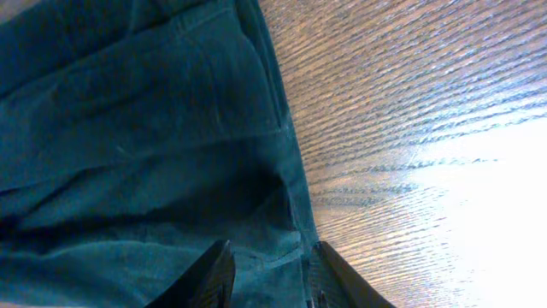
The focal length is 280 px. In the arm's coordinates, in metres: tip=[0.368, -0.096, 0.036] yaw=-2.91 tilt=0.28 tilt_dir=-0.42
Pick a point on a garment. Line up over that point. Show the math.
Garment: pixel (150, 162)
Where the gripper would land: (289, 206)
Error right in the image ≈ -0.074 m
Error up in the image ≈ 0.016 m
Image right, in the arm's axes = (cos(yaw), sin(yaw)) = (cos(-2.91), sin(-2.91)) = (-0.973, -0.230)
Image up, in the arm's axes = (-sin(yaw), cos(yaw)) = (0.230, -0.973)
Move = error right * image right + error up * image up = -0.074 * (-0.973, -0.230) + 0.016 * (0.230, -0.973) = (0.076, 0.001) m
Goal = tip + move = (0.368, -0.096) + (0.076, 0.001) = (0.444, -0.095) m
Distance to move = sqrt(0.076^2 + 0.001^2) = 0.076 m
Lined up before the move (within 0.02 m)? 0.076 >= 0.02, so no
